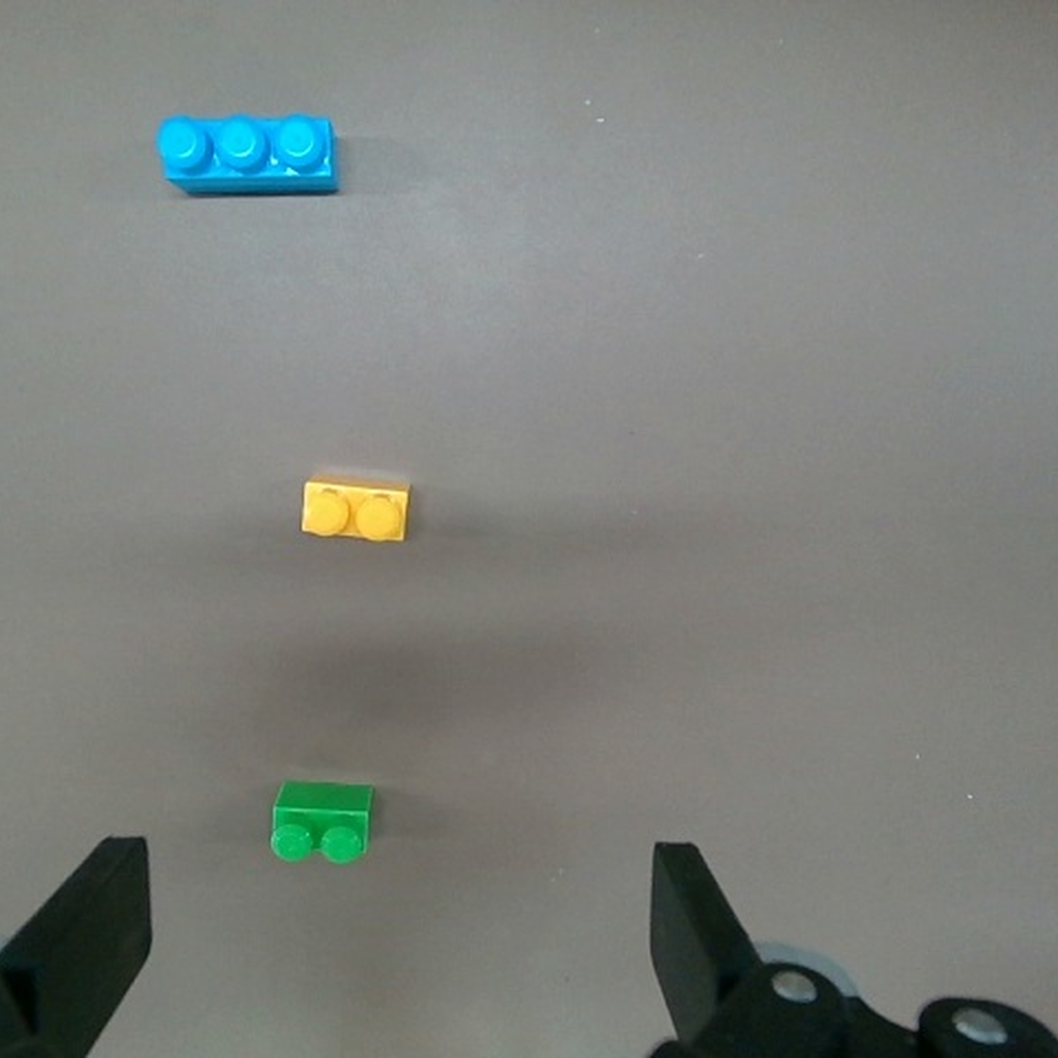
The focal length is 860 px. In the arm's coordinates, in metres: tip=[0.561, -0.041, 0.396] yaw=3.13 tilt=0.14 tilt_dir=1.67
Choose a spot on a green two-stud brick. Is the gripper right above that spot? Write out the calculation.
Green two-stud brick: at (322, 816)
Going straight down, the gripper lands at: (432, 493)
Offset right in the picture ≈ -0.078 m
Offset up in the picture ≈ -0.206 m
Picture right, in the arm's axes = (cos(yaw), sin(yaw)) = (cos(3.13), sin(3.13)) = (-1.000, 0.012)
Picture up, in the arm's axes = (-sin(yaw), cos(yaw)) = (-0.012, -1.000)
Move = offset right * picture right + offset up * picture up = -0.078 * (-1.000, 0.012) + (-0.206) * (-0.012, -1.000) = (0.080, 0.205) m
Goal = tip + move = (0.561, -0.041) + (0.080, 0.205) = (0.641, 0.164) m
Distance to move = sqrt(0.080^2 + 0.205^2) = 0.220 m
Lined up (within 0.02 m)? 0.220 >= 0.02, so no
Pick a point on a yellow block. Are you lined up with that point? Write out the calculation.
Yellow block: at (355, 508)
Going straight down, the gripper lands at: (432, 493)
Offset right in the picture ≈ -0.046 m
Offset up in the picture ≈ -0.002 m
Picture right, in the arm's axes = (cos(yaw), sin(yaw)) = (cos(3.13), sin(3.13)) = (-1.000, 0.012)
Picture up, in the arm's axes = (-sin(yaw), cos(yaw)) = (-0.012, -1.000)
Move = offset right * picture right + offset up * picture up = -0.046 * (-1.000, 0.012) + (-0.002) * (-0.012, -1.000) = (0.046, 0.001) m
Goal = tip + move = (0.561, -0.041) + (0.046, 0.001) = (0.607, -0.040) m
Distance to move = sqrt(0.046^2 + 0.001^2) = 0.046 m
Lined up (within 0.02 m)? 0.046 >= 0.02, so no
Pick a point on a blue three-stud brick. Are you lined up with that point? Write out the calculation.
Blue three-stud brick: at (214, 155)
Going straight down, the gripper lands at: (432, 493)
Offset right in the picture ≈ -0.114 m
Offset up in the picture ≈ 0.201 m
Picture right, in the arm's axes = (cos(yaw), sin(yaw)) = (cos(3.13), sin(3.13)) = (-1.000, 0.012)
Picture up, in the arm's axes = (-sin(yaw), cos(yaw)) = (-0.012, -1.000)
Move = offset right * picture right + offset up * picture up = -0.114 * (-1.000, 0.012) + 0.201 * (-0.012, -1.000) = (0.112, -0.202) m
Goal = tip + move = (0.561, -0.041) + (0.112, -0.202) = (0.673, -0.243) m
Distance to move = sqrt(0.112^2 + (-0.202)^2) = 0.231 m
Lined up (within 0.02 m)? 0.231 >= 0.02, so no
